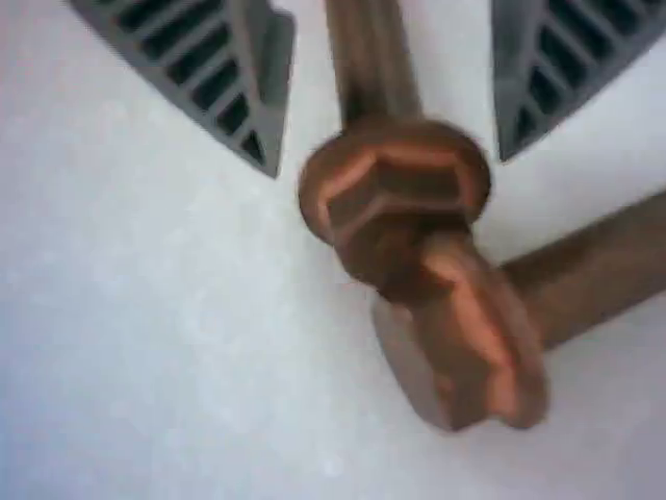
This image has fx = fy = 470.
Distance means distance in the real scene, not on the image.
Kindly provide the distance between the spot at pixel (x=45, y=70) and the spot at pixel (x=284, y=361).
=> 11.7 centimeters
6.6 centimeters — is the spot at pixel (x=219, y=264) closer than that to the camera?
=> nope
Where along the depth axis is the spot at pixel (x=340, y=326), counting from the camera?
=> 16.6 centimeters
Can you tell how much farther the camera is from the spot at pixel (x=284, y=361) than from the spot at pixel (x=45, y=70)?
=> 5.4 centimeters
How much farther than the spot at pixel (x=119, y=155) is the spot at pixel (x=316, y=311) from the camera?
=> 3.0 centimeters
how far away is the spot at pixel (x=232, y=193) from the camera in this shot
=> 14.0 centimeters
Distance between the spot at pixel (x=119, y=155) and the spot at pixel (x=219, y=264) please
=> 4.3 centimeters
